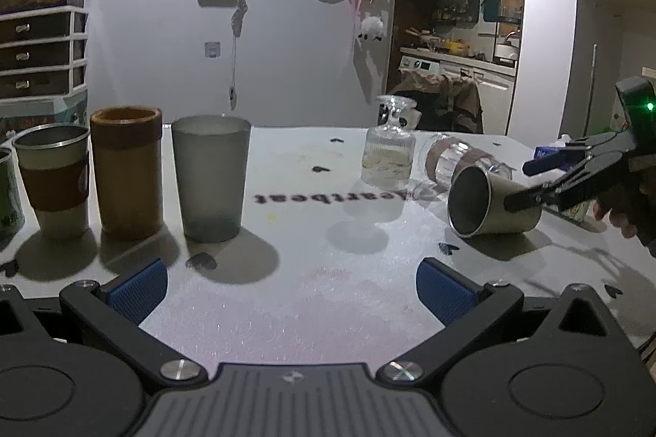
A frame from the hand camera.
> The spot occupied by the brown-sleeved cup at (125, 135) is where the frosted grey tumbler at (209, 146) needs to end up; what move in the camera's left/right, up/down and forward/back directions gets it there? (in millimeters) Count right and up and forward as positive. Format: JSON
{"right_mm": -76, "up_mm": 11, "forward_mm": -10}
> Does the frosted grey tumbler come in wider than 50 mm? Format: JSON
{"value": true}
